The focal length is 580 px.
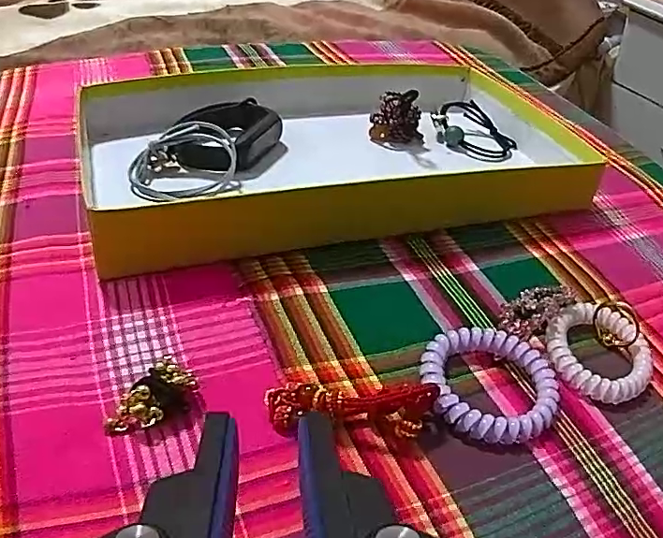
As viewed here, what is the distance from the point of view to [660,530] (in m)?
0.160

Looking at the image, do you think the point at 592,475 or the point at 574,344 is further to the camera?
the point at 574,344

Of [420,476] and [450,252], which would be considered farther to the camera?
[450,252]

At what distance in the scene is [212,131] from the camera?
0.962 feet

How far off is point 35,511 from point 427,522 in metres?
0.118

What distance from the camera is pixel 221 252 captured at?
0.240 meters

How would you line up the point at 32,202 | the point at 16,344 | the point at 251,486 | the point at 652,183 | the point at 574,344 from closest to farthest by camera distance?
the point at 251,486
the point at 16,344
the point at 574,344
the point at 32,202
the point at 652,183

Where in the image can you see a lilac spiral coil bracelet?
(489, 385)

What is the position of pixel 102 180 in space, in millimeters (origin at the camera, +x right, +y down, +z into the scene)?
(-121, -48, 288)

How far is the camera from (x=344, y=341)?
0.217 metres

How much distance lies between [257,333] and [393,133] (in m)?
0.184

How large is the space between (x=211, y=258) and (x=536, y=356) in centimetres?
13.9

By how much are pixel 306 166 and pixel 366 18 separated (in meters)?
0.598

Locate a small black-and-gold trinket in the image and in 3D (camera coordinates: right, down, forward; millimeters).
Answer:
[151,393], at (-57, 40, 174)

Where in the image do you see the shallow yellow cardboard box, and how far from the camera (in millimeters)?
(336,232), 260 millimeters

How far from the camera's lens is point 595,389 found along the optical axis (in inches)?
8.04

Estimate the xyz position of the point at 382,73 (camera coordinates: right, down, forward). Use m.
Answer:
(0.038, -0.138, 0.389)

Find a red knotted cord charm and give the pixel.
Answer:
(344, 409)

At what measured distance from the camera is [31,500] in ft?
0.476

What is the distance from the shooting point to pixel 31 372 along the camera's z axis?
7.19 inches

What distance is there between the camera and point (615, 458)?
18.5 cm
